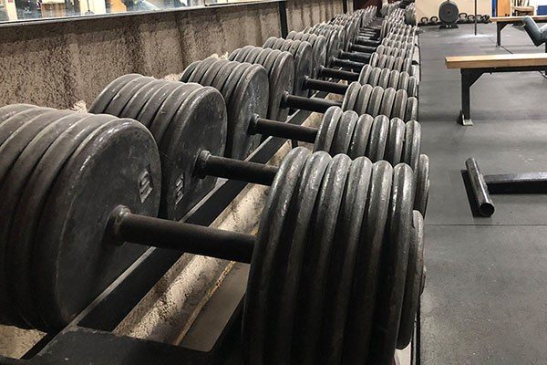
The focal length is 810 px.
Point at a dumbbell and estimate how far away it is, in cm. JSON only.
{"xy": [215, 137], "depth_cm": 101.4}
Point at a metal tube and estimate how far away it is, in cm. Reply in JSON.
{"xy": [180, 235], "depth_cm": 80.7}
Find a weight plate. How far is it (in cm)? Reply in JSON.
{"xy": [36, 207], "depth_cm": 72.6}
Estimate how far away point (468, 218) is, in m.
1.50
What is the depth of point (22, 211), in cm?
72.9
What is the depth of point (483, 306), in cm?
117.7
